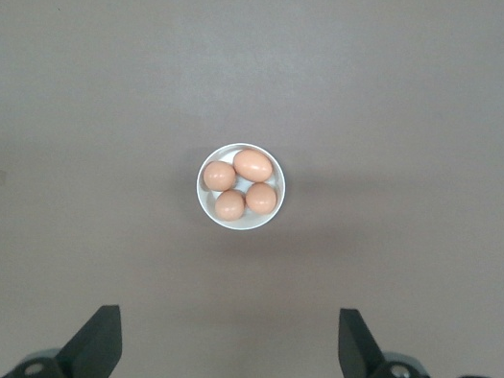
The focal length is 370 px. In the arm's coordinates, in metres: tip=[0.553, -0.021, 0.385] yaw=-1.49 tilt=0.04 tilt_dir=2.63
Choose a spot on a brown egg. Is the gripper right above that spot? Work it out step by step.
Brown egg: at (260, 195)
Spot straight below the gripper: (252, 188)
Gap right in the image ≈ 0.011 m
Gap up in the image ≈ -0.008 m
Image right, in the arm's axes = (cos(yaw), sin(yaw)) = (cos(-1.49), sin(-1.49)) = (0.081, -0.997)
Image up, in the arm's axes = (-sin(yaw), cos(yaw)) = (0.997, 0.081)
Move = gap right × image right + gap up × image up = 0.011 × (0.081, -0.997) + (-0.008) × (0.997, 0.081) = (-0.007, -0.012) m
New position = tip + move = (0.553, -0.021) + (-0.007, -0.012) = (0.546, -0.033) m
Length of the move = √((-0.007)² + (-0.012)²) = 0.014 m
Lined up (within 0.02 m)? 0.014 < 0.02, so yes
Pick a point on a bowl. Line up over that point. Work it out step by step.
Bowl: at (250, 221)
Spot straight below the gripper: (252, 188)
Gap right in the image ≈ -0.004 m
Gap up in the image ≈ -0.046 m
Image right, in the arm's axes = (cos(yaw), sin(yaw)) = (cos(-1.49), sin(-1.49)) = (0.081, -0.997)
Image up, in the arm's axes = (-sin(yaw), cos(yaw)) = (0.997, 0.081)
Move = gap right × image right + gap up × image up = -0.004 × (0.081, -0.997) + (-0.046) × (0.997, 0.081) = (-0.046, 0.000) m
New position = tip + move = (0.553, -0.021) + (-0.046, 0.000) = (0.507, -0.021) m
Length of the move = √((-0.046)² + 0.000²) = 0.046 m
Already lined up (within 0.02 m)? 0.046 ≥ 0.02, so no
